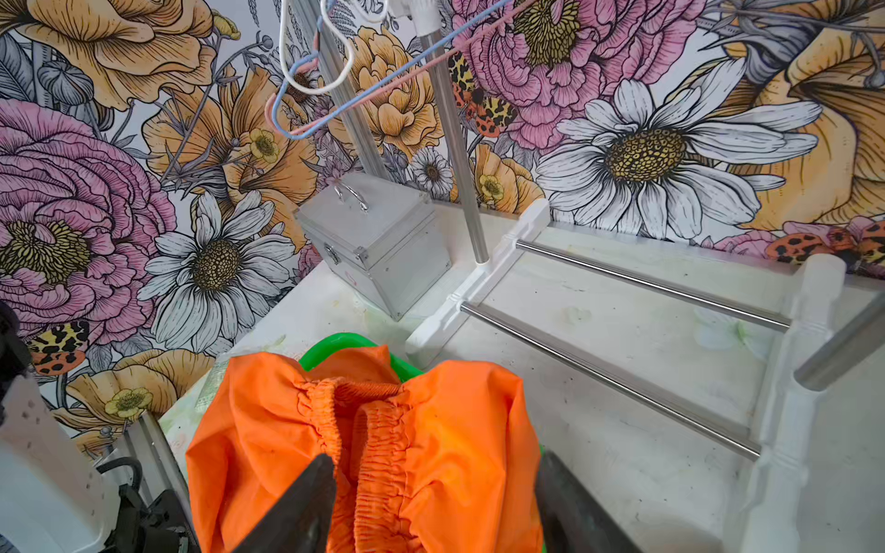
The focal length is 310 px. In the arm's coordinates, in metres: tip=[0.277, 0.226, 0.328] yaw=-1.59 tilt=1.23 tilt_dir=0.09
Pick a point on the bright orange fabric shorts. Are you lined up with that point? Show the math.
Bright orange fabric shorts: at (431, 448)
Where the gripper would land, going straight down: (507, 541)
Offset right in the picture ~ -0.059 m
Offset up in the picture ~ 0.066 m
Picture right, in the arm's axes = (cos(yaw), sin(yaw)) = (cos(-1.59), sin(-1.59)) = (-0.019, -1.000)
Picture up, in the arm's axes = (-sin(yaw), cos(yaw)) = (1.000, -0.019)
Move = offset right * picture right + offset up * picture up = -0.059 * (-0.019, -1.000) + 0.066 * (1.000, -0.019) = (0.067, 0.058) m
Target = tip + move = (0.277, 0.226) + (0.067, 0.058) = (0.344, 0.284) m
Distance to move = sqrt(0.067**2 + 0.058**2) = 0.089 m
Lined up (within 0.02 m)? 0.089 >= 0.02, so no
